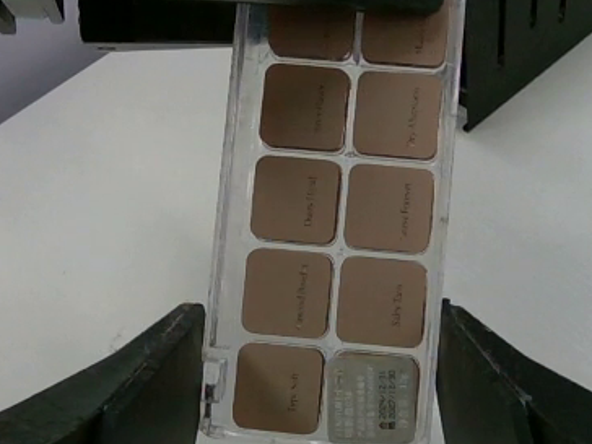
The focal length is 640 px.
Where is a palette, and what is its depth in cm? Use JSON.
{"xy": [321, 337], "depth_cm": 13.9}
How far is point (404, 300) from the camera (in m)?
0.139
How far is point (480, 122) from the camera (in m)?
0.448
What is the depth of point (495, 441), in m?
0.093
